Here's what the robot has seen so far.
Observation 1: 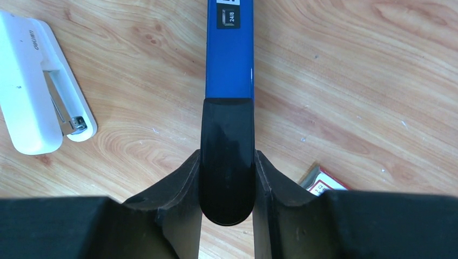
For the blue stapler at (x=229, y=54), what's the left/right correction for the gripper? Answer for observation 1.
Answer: 0.008 meters to the right.
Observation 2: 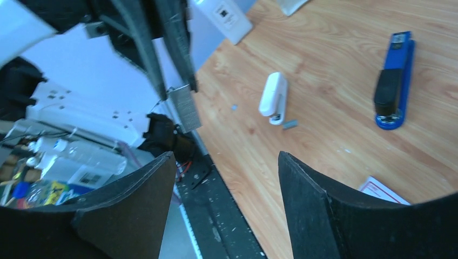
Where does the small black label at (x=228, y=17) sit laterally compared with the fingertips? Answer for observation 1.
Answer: 0.007 meters to the right.
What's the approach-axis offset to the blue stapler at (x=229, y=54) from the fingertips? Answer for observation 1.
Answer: 0.031 meters.
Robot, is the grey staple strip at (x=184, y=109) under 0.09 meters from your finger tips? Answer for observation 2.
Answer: Yes.
